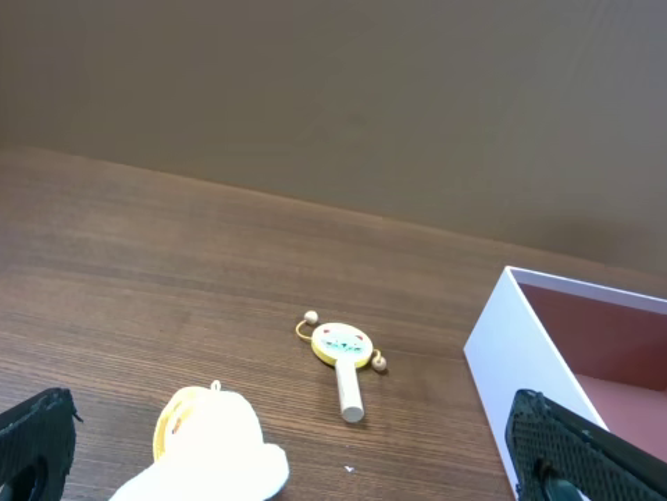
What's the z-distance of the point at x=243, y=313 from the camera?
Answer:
38.4 centimetres
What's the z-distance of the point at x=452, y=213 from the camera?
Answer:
63.6 centimetres
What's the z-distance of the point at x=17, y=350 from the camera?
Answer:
29.0 centimetres
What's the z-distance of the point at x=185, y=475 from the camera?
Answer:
18.4 centimetres
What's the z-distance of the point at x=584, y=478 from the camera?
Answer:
7.4 centimetres
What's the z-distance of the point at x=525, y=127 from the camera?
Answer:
57.8 centimetres
